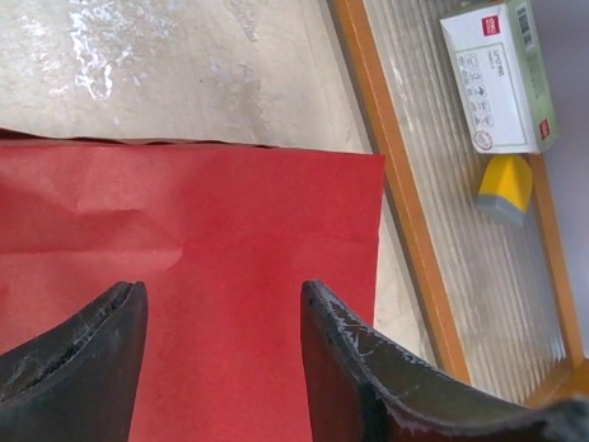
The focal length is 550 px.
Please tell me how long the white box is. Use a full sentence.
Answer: Based on the photo, the length of the white box is estimated at 11.2 cm.
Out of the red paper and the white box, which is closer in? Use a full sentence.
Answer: Depth-wise, of the red paper and the white box, the nearer is the red paper.
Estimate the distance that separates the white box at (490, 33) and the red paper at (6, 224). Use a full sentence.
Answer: From the white box at (490, 33) to the red paper at (6, 224) it is 34.1 cm.
